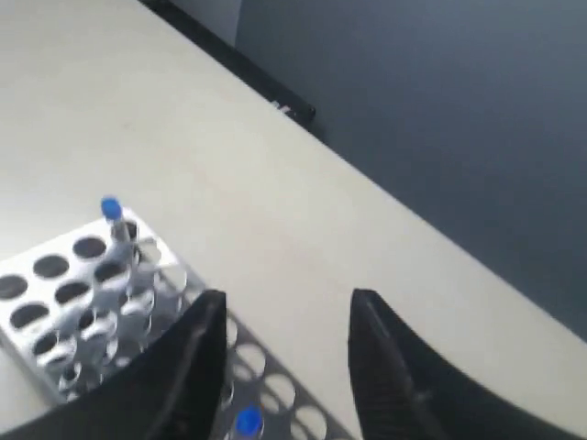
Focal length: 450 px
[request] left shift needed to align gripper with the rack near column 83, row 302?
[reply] yes
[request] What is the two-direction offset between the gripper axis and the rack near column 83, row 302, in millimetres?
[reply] left 129 millimetres, down 87 millimetres
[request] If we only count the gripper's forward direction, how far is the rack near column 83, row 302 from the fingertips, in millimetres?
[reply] 146 millimetres
